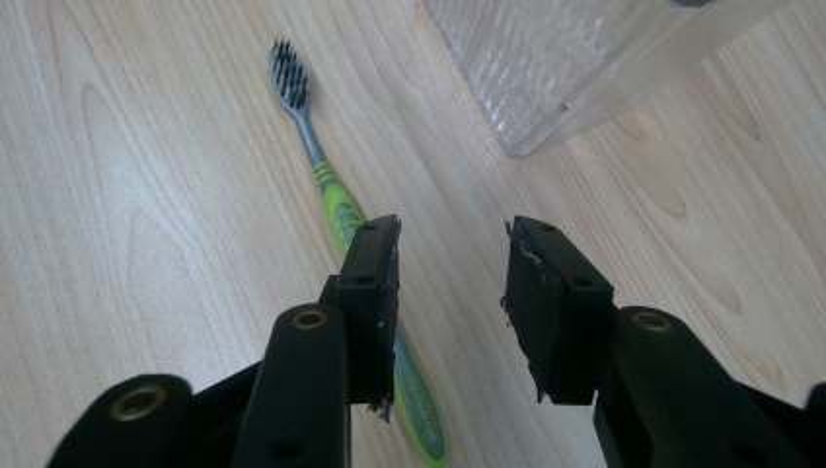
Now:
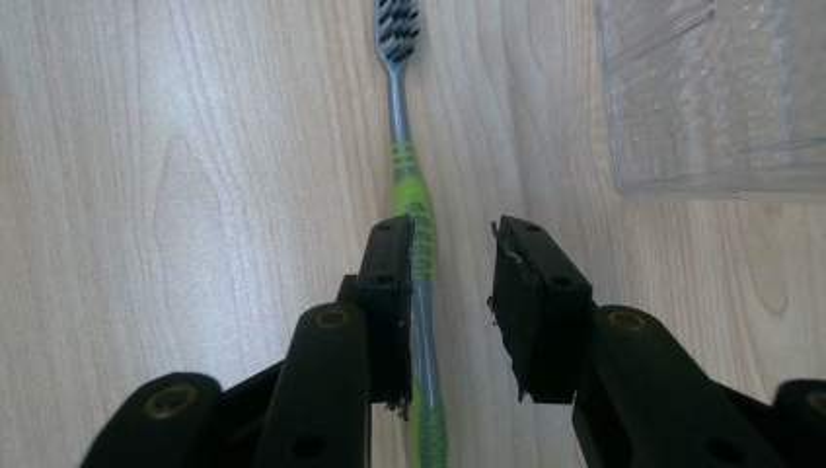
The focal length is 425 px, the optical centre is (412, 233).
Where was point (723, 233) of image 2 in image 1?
[608, 164]
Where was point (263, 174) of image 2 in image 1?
[214, 221]
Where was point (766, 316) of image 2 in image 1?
[673, 221]
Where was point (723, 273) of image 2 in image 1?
[622, 196]
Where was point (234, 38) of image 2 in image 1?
[169, 126]
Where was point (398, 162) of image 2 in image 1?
[320, 178]
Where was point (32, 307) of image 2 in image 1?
[29, 390]
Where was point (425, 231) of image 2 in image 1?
[357, 224]
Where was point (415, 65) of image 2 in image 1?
[316, 107]
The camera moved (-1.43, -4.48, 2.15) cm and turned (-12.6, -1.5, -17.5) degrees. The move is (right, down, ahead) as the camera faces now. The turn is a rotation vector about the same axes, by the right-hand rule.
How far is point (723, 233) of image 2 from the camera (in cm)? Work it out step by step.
Same point in image 1: (608, 164)
Lens distortion: small
With the camera's turn undone = (608, 164) rotated by (12.6, 1.5, 17.5) degrees = (658, 133)
Disparity in y = 133 - 233 = -100 px
Pixels from centre = 133 - 233 = -100 px
Depth = (focal length * move down - pixels from centre * move ahead) / disparity = (425 * (-4.48) - (-100) * 2.15) / (-100) = (-1904 - (-215)) / (-100) = -1689 / (-100) = 16.9 cm
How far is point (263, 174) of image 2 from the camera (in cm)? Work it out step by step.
Same point in image 1: (214, 221)
Lens distortion: small
With the camera's turn undone = (214, 221) rotated by (12.6, 1.5, 17.5) degrees = (246, 67)
Disparity in y = 67 - 174 = -107 px
Pixels from centre = 67 - 233 = -166 px
Depth = (focal length * move down - pixels from centre * move ahead) / disparity = (425 * (-4.48) - (-166) * 2.15) / (-107) = (-1904 - (-356.9)) / (-107) = -1547.1 / (-107) = 14.5 cm
